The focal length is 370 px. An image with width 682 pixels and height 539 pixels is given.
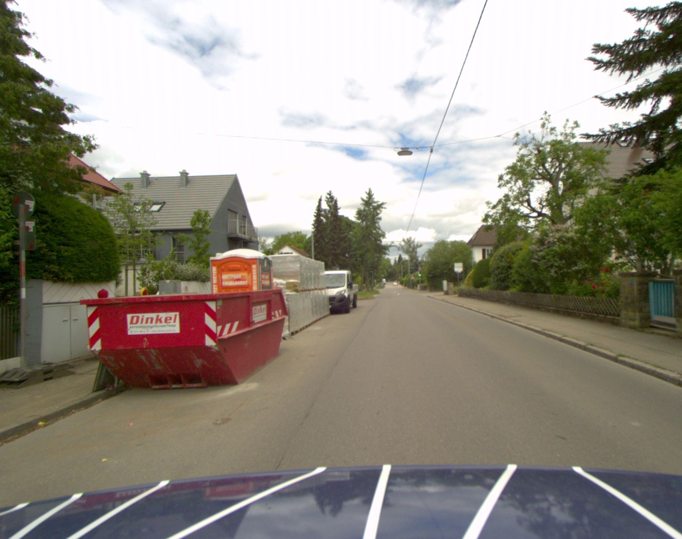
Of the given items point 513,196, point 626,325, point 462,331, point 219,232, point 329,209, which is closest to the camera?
point 626,325

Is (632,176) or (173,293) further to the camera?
(632,176)

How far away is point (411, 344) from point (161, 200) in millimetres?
29754

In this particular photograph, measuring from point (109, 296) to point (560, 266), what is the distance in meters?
13.4

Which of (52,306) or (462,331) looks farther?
(462,331)

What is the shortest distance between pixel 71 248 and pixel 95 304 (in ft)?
3.60

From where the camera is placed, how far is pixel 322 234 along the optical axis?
55.8 metres

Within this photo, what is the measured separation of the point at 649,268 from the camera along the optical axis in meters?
9.39

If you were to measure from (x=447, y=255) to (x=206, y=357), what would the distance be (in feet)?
151

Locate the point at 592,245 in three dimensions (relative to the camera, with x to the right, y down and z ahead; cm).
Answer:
(801, -76, 1079)

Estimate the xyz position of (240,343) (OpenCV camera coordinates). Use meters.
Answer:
(-1.45, 1.11, 5.77)

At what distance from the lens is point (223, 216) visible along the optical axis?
31.8 metres

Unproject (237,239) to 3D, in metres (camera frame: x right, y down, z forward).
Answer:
(-8.73, -2.59, 34.32)

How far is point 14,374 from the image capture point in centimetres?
655

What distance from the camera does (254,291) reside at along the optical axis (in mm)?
8602

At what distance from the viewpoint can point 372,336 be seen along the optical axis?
10556 mm

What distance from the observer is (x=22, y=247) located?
6.15m

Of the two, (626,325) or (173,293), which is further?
(173,293)

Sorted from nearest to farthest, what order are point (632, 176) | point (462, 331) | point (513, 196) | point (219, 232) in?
1. point (462, 331)
2. point (632, 176)
3. point (513, 196)
4. point (219, 232)

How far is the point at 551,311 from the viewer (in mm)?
12653

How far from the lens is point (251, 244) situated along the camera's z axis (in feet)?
123

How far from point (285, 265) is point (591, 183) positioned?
23.2 metres

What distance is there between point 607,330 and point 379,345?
6038mm
